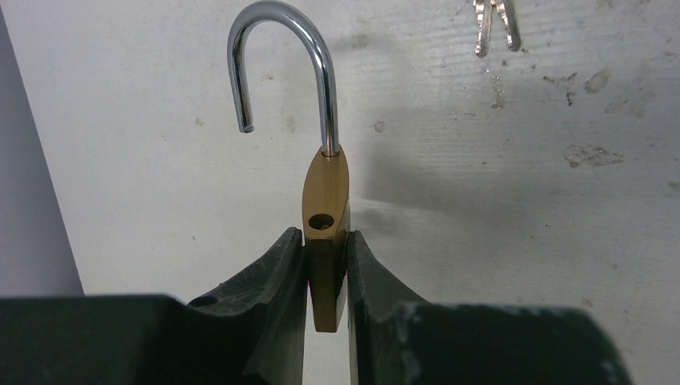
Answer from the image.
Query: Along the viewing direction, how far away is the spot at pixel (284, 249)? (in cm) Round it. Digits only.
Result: 11
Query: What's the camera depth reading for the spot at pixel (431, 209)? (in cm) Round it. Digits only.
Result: 19
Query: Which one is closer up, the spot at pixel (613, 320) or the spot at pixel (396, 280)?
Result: spot at pixel (396, 280)
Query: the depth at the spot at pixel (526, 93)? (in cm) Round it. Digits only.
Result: 16
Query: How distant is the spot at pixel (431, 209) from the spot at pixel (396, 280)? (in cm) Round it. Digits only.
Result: 11
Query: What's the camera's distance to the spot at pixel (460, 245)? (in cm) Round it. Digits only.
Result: 19
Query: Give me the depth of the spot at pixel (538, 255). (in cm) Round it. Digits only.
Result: 18
